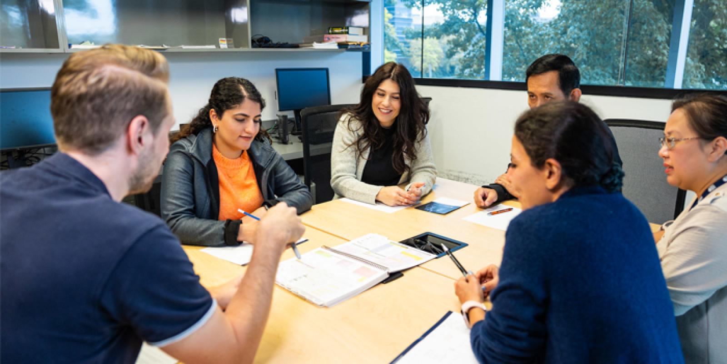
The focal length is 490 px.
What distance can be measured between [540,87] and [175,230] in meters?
1.66

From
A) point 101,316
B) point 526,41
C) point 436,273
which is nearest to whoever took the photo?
point 101,316

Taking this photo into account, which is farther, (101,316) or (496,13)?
(496,13)

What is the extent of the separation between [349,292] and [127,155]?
697mm

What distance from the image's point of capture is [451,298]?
1.32 metres

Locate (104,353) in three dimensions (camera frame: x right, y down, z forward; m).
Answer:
(-0.42, 0.28, 0.80)

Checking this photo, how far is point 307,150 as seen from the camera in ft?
8.55

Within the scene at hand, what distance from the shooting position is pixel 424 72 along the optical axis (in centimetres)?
425

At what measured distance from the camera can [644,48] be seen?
3000 millimetres

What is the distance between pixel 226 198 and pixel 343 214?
0.48 m

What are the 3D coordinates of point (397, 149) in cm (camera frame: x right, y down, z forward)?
(17, -17, 251)

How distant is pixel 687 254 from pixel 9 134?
303 centimetres

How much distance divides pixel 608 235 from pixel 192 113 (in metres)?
3.15

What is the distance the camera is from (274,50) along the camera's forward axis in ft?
11.9

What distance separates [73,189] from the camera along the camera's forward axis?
78 cm

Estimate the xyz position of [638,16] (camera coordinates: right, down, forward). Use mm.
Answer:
(1679, -1010, 2992)

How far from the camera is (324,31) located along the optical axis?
13.5 feet

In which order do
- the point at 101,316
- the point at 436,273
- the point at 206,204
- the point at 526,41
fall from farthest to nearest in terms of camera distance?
the point at 526,41 → the point at 206,204 → the point at 436,273 → the point at 101,316

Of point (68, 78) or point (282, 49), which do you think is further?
point (282, 49)

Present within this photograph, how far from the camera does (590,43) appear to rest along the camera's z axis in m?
3.23

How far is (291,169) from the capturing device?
2195mm

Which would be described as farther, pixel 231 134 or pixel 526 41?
pixel 526 41

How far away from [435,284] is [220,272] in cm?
65
